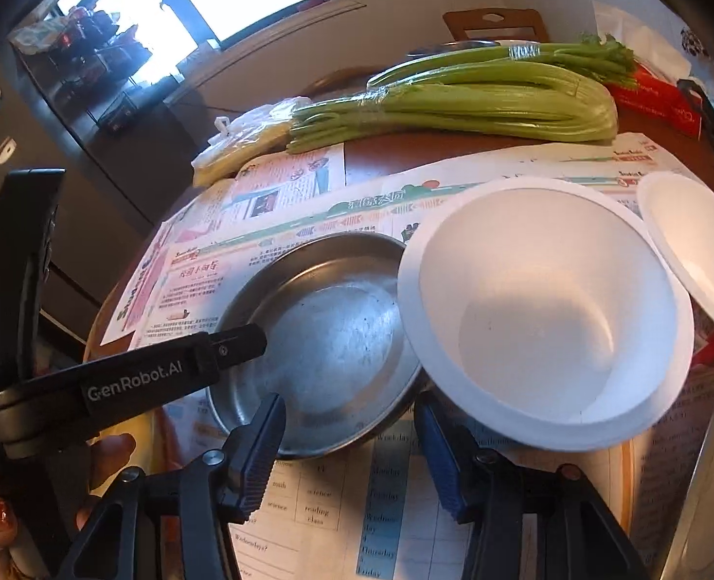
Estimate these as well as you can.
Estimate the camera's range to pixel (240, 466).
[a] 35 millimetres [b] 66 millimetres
b

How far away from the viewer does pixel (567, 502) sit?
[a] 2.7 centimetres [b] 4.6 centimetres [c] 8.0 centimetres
b

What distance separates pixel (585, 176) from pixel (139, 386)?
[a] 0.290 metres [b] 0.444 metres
a

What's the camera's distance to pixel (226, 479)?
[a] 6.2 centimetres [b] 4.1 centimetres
a

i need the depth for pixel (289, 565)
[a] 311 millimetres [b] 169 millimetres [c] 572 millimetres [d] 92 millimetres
d

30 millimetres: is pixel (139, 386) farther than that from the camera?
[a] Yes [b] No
a

